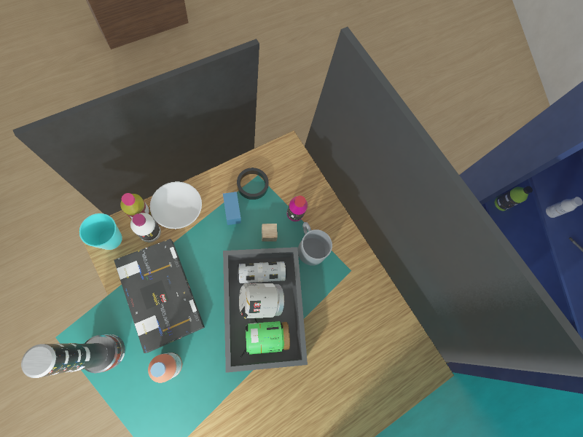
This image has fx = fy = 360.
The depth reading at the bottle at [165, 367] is 80.5 cm.
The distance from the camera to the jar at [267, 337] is 90.3 cm.
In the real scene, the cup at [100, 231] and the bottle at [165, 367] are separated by 43.0 cm, point to point.
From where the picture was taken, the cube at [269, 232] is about 102.9 cm away.
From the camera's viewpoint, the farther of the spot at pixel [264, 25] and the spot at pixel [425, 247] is the spot at pixel [264, 25].
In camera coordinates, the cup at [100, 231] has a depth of 100.3 cm.
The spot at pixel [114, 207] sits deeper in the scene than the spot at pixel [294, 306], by 52.8 cm.
